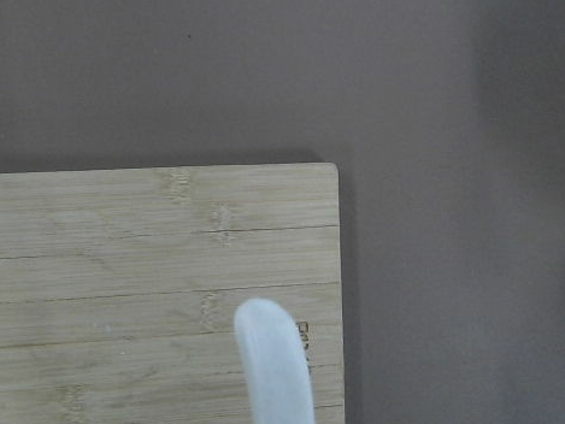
Operator: is the camera less than 21 cm away from the point at (495,327)
Yes or no?
Robot: No
Operator: How far away from the viewer does the point at (286,49) sit?
Robot: Estimated at 30.2 cm.
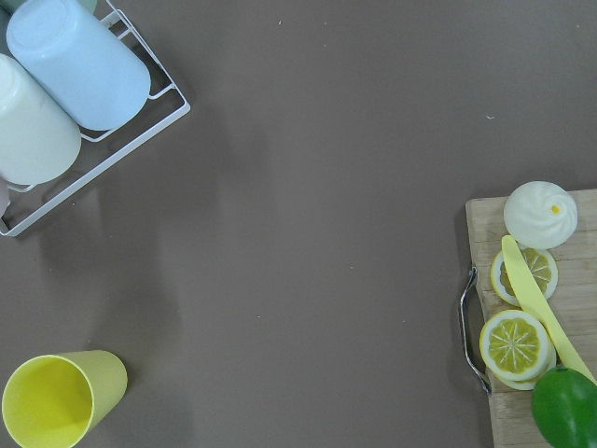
Operator: is the camera less than 83 cm away from the point at (405,202)
Yes or no?
Robot: Yes
Operator: How far away from the viewer does the point at (519,163) sit?
Robot: Estimated at 41.6 cm.
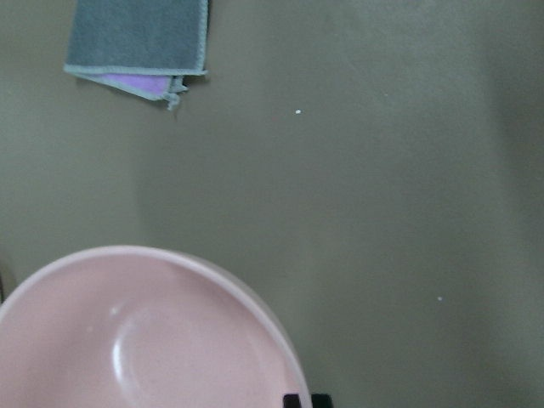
Operator: is the camera less than 20 cm away from the point at (58,160)
Yes or no?
Robot: No
Operator: How far away from the viewer does the point at (170,76) sit?
Robot: Estimated at 31.4 cm.
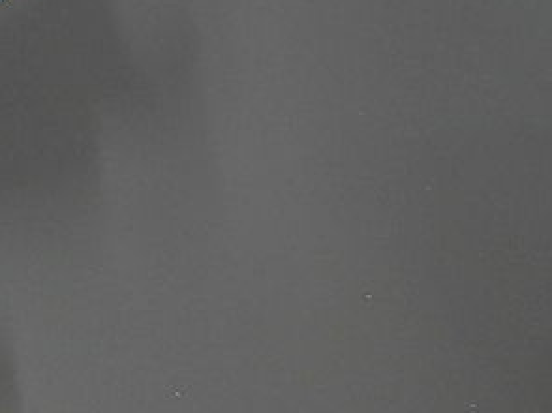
Operator: is the camera less than 30 cm away from the point at (38,12)
Yes or no?
Robot: No
Operator: How far away from the viewer does the point at (55,179) sit?
Robot: Estimated at 41.9 cm.
